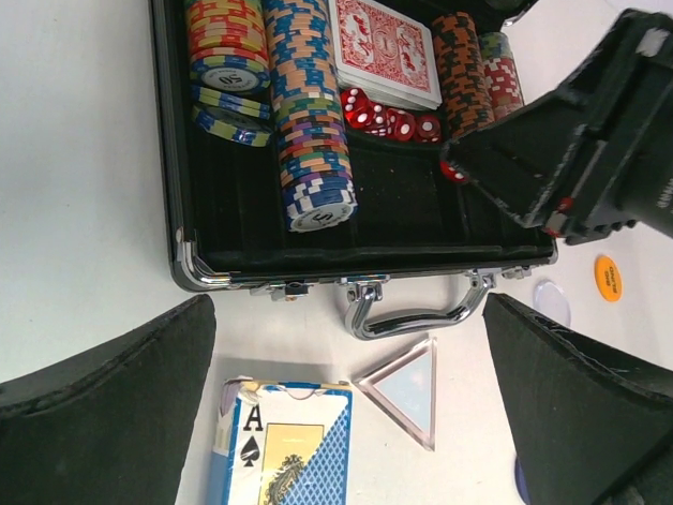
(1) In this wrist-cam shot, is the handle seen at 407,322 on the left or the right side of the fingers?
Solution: right
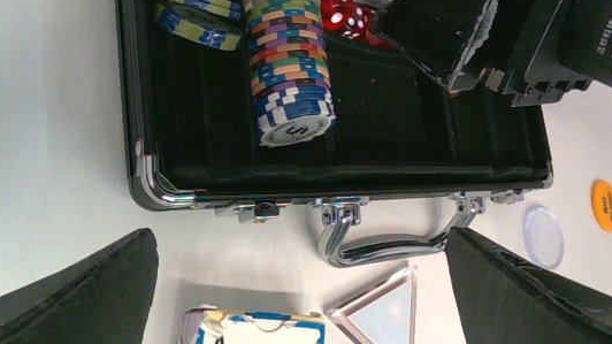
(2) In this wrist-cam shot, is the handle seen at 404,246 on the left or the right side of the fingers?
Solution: right
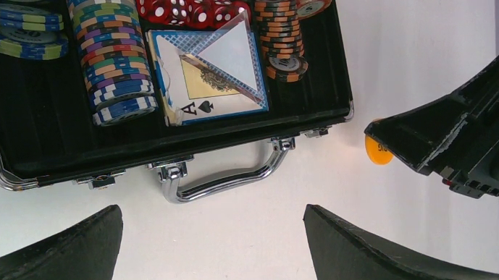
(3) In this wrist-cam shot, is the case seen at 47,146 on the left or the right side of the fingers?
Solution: left
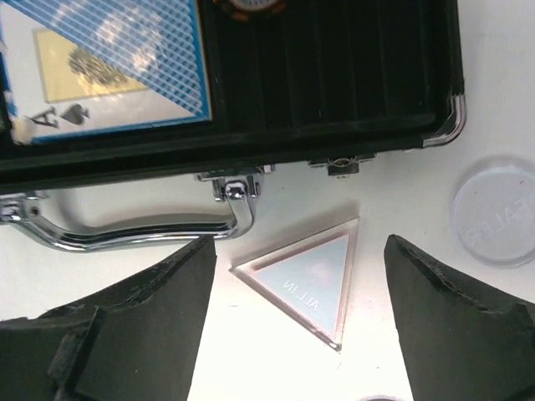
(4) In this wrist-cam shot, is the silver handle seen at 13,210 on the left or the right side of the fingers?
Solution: left
